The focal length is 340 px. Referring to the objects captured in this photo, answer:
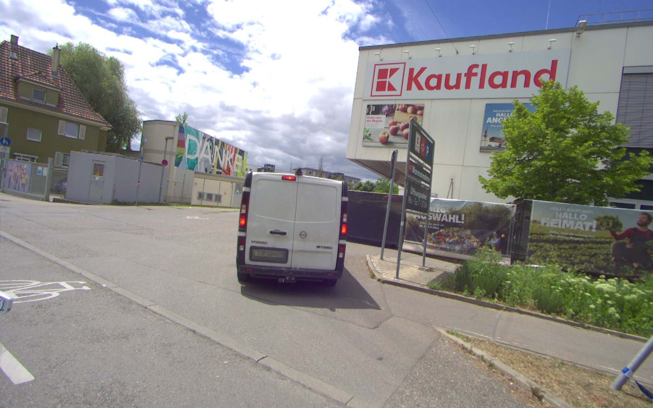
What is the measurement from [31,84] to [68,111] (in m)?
3.05

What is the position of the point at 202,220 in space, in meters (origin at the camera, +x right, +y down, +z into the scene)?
(-5.82, 0.33, 15.53)

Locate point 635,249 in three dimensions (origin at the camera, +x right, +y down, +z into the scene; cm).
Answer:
(833, 95, 909)

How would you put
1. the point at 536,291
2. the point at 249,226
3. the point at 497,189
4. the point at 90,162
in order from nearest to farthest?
the point at 249,226, the point at 536,291, the point at 497,189, the point at 90,162

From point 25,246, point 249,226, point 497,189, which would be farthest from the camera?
point 497,189

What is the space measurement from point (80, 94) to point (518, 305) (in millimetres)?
48863

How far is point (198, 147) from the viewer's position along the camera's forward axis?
50.0 metres

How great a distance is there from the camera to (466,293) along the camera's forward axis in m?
6.31

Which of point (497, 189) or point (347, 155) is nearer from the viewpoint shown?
point (497, 189)

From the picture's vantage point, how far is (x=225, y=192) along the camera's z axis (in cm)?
4015

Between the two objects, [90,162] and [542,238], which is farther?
[90,162]

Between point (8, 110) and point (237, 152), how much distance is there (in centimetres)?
3570

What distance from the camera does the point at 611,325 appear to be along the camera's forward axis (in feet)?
17.5

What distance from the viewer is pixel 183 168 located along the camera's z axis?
155 feet

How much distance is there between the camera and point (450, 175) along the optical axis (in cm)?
1891

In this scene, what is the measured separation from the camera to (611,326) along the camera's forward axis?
525cm

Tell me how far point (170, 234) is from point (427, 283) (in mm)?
8038

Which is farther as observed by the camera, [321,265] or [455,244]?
[455,244]

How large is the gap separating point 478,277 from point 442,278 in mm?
1262

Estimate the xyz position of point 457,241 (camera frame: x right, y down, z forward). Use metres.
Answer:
(4.39, 0.92, 11.33)

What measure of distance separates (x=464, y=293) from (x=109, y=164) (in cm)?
1923

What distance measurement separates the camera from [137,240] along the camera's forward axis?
9.11 meters

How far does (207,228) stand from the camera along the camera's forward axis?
13.1 meters
